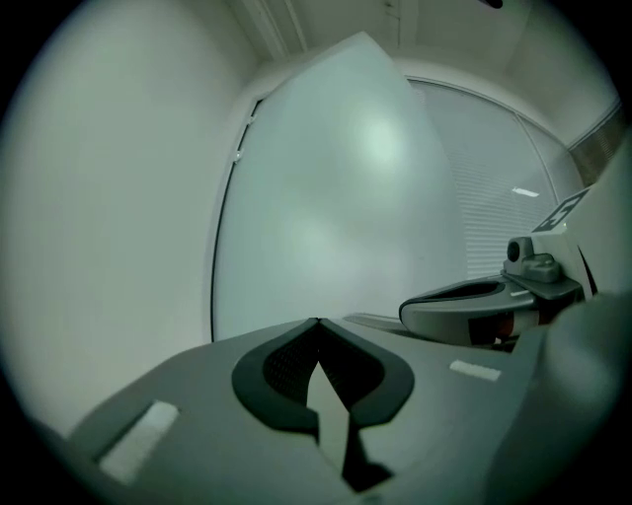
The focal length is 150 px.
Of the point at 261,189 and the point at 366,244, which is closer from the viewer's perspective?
the point at 366,244

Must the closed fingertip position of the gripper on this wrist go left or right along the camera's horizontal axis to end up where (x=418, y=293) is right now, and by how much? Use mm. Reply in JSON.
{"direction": "right", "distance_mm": 339}

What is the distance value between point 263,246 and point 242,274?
0.153m

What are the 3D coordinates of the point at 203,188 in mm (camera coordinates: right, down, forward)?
(-566, -315, 611)

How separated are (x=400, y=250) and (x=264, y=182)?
2.098 ft

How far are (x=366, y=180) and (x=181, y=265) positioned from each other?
0.876 m

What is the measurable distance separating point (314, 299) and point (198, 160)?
87.8cm

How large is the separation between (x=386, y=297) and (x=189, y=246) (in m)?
0.853

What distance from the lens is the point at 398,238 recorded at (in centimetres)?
49.0

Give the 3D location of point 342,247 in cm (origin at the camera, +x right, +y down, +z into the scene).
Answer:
(9.0, -1.6, 52.8)

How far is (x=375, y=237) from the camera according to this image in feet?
1.669

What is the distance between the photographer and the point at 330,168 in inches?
22.75

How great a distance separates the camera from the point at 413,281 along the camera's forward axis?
45.5 centimetres

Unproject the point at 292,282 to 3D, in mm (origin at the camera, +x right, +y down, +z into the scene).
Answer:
(-90, 116, 545)

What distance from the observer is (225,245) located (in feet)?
2.047

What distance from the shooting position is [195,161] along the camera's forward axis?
560 mm

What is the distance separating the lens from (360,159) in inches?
21.79

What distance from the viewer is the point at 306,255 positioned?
21.63 inches

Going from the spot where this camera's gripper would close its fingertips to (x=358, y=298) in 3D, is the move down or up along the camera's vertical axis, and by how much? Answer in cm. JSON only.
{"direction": "down", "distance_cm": 10.9}

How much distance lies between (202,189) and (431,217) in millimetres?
1012

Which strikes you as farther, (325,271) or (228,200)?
(228,200)

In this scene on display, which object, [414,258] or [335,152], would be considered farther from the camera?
[335,152]

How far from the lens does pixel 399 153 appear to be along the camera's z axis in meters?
0.512

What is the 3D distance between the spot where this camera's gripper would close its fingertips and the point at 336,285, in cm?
41.4

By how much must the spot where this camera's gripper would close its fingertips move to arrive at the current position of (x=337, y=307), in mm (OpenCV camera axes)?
(63, 143, 393)
